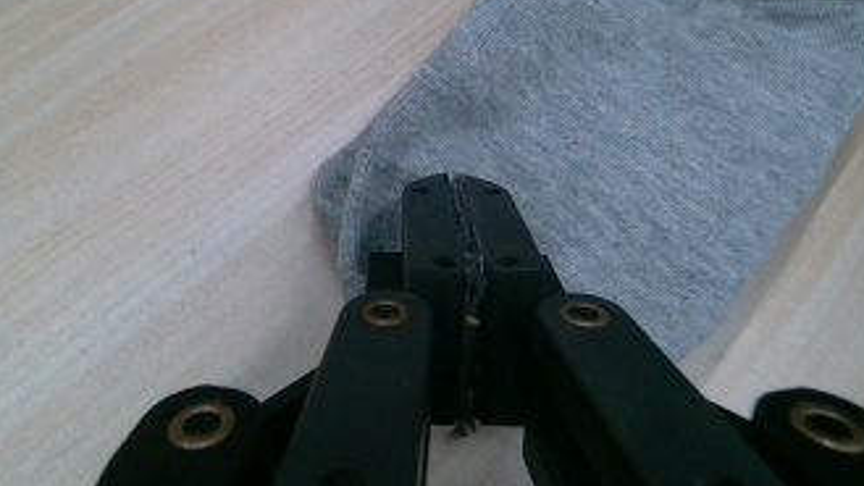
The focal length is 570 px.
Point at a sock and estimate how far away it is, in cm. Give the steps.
Location: (634, 119)
Opposite edges: (471, 14), (753, 277)
Size in pixels = √((753 - 471)² + (277 - 14)²) = 386 px
Actual size ≈ 8.1 cm
Distance = focal length · actual size / size in pixels = 570 · 8.1 / 386 = 12.0 cm
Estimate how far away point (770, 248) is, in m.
0.11
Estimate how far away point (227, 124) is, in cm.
13.0
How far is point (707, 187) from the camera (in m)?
0.11
